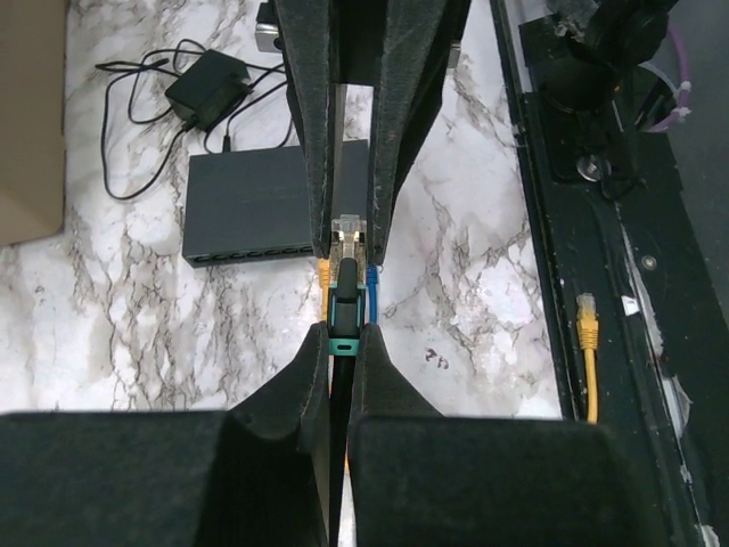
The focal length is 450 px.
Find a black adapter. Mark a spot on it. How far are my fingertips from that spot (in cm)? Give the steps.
Where the fingertips would meet: pixel (347, 335), depth ≈ 14.9 cm
Black adapter: pixel (206, 94), depth ≈ 41.2 cm
Forward = object depth - fingertip depth = 41.2 - 14.9 = 26.3 cm
Right of the fingertips ≈ -14.3 cm
Down from the fingertips ≈ -19.1 cm
Straight-line distance = √(forward² + right² + down²) = √(26.3² + (-14.3)² + (-19.1)²) = 35.5 cm
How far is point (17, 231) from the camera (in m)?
0.365
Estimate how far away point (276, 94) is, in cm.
45.1
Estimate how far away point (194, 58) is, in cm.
47.4
